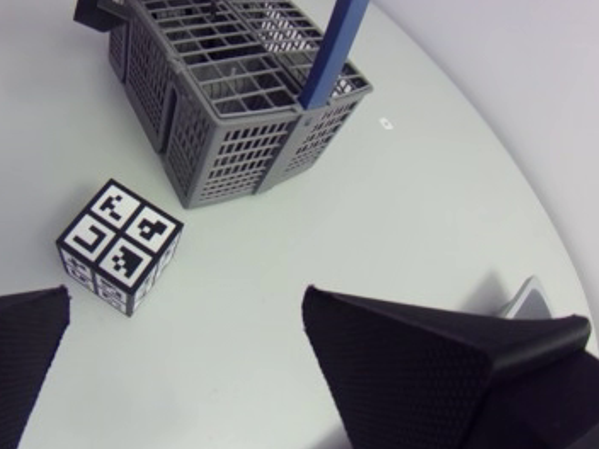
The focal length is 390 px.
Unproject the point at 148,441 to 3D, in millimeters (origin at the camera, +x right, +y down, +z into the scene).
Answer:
(-93, 154, 224)

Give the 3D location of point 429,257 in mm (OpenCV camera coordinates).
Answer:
(144, 37, 408)

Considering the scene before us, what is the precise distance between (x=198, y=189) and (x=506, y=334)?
26.0 centimetres

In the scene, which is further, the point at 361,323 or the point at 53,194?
the point at 53,194

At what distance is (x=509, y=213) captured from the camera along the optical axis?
1.715ft

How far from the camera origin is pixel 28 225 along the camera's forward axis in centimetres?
24.9

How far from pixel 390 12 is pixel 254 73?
0.579 metres

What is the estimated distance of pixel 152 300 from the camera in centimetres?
27.0

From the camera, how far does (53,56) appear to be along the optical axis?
12.93 inches

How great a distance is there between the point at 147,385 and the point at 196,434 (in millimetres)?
51

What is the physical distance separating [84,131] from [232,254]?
0.177m

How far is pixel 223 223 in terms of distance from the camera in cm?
32.4

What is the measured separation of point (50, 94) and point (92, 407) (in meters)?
0.295

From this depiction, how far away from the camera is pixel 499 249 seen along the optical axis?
474 mm

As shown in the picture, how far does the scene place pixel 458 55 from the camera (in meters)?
0.621

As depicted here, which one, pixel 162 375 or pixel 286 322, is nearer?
pixel 162 375

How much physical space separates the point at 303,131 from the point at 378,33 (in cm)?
44.7

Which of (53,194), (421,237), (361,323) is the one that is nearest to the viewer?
(361,323)

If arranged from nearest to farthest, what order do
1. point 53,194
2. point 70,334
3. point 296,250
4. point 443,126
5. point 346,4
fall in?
point 346,4
point 70,334
point 53,194
point 296,250
point 443,126

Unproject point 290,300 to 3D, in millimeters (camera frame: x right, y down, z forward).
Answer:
(-6, 62, 318)

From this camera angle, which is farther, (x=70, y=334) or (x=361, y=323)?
(x=70, y=334)

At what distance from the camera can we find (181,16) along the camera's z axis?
0.255 m

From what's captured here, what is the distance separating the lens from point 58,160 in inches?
11.13
